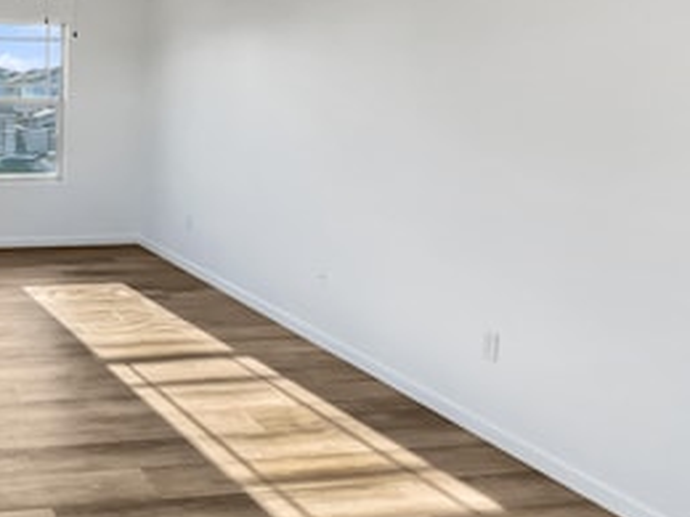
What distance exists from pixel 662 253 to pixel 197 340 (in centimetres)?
353

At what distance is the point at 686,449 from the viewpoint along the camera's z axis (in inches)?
157

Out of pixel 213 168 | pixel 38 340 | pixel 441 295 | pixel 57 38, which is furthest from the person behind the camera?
pixel 57 38

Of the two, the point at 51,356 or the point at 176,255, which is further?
the point at 176,255

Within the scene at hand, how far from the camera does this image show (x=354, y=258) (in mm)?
6526

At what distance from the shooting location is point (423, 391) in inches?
227

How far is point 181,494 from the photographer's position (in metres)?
4.36

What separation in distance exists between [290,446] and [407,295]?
3.91 ft

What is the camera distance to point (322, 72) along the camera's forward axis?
22.7ft

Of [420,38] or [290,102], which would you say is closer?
[420,38]

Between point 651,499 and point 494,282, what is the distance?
4.12ft

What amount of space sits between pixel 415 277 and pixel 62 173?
5.70m

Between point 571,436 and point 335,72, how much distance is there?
2.80m

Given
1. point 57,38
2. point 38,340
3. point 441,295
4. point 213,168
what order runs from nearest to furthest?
1. point 441,295
2. point 38,340
3. point 213,168
4. point 57,38

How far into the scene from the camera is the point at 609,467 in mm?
4380

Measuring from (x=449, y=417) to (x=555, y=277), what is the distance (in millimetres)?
1047

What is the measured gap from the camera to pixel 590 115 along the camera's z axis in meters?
4.49

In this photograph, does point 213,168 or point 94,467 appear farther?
point 213,168

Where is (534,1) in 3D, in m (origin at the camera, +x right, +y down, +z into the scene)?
(0.70, -0.95, 4.86)

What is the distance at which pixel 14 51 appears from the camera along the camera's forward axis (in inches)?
418

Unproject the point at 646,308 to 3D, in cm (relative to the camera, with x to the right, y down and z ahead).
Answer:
(98, 17, 418)

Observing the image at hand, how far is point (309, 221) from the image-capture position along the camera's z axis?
7.15 metres

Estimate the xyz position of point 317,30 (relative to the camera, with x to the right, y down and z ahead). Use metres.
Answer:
(-0.15, -1.22, 6.99)
